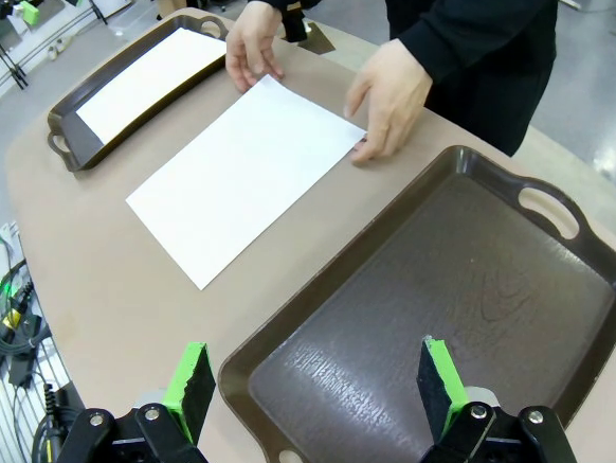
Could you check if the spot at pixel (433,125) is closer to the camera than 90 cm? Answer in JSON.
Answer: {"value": true}
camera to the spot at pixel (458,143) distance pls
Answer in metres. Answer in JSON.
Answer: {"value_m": 0.444}
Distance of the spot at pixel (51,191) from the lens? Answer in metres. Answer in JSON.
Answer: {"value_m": 0.556}
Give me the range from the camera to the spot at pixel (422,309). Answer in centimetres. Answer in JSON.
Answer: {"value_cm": 36.5}
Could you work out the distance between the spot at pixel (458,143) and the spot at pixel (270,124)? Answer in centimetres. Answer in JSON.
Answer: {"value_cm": 24.7}
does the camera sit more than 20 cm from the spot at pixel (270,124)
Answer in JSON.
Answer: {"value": true}
